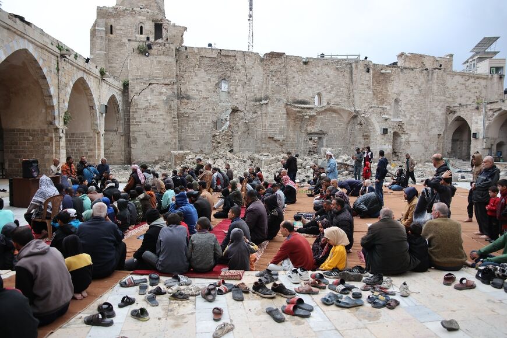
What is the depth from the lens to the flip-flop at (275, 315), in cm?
383.0
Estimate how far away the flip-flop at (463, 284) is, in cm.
453.1
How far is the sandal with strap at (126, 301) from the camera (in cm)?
405.1
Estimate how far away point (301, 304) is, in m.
4.027
